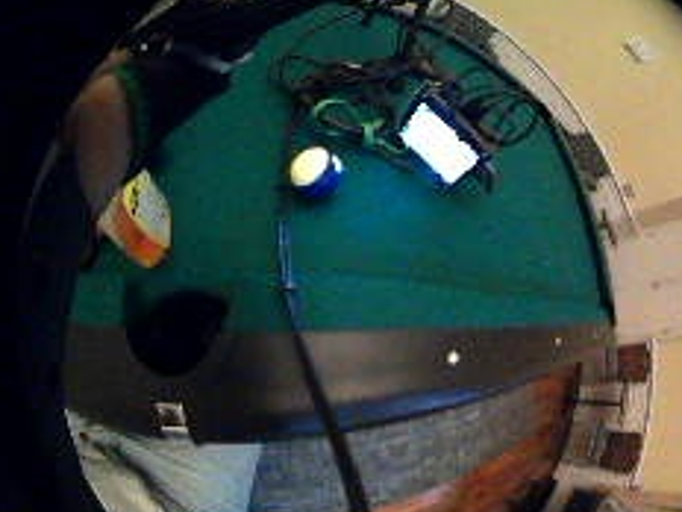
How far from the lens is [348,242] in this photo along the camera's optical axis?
0.928 feet

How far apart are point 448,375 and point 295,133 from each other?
0.37m

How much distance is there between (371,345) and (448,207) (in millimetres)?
244

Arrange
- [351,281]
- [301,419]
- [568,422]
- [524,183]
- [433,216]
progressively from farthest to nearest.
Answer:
[568,422]
[524,183]
[433,216]
[351,281]
[301,419]

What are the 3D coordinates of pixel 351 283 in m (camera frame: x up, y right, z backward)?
(-0.028, 0.010, -0.246)

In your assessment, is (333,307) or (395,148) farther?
(395,148)

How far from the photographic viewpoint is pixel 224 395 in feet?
0.57

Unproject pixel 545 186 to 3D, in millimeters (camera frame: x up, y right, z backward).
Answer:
(214, 523, -468)

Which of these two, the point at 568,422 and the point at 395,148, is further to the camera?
the point at 568,422

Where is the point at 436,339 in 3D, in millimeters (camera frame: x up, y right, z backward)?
(-94, 106, -245)

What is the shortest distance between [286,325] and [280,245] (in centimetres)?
8.4

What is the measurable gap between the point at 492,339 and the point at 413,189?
9.54 inches

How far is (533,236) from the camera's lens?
0.39m

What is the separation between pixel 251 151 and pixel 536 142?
80.1cm

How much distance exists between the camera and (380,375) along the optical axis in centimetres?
21.7

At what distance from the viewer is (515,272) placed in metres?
0.35

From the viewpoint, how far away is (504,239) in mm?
360

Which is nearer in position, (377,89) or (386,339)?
(386,339)

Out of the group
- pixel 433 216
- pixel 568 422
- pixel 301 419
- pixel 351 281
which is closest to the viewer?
pixel 301 419

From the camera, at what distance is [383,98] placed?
1.236 feet

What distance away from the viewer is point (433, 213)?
1.091 feet

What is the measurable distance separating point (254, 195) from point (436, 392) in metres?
0.31

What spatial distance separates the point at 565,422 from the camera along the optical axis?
1.28 metres
